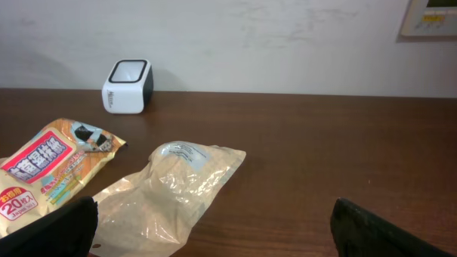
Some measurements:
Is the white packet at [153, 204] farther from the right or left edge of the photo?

right

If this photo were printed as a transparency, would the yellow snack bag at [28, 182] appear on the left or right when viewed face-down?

right

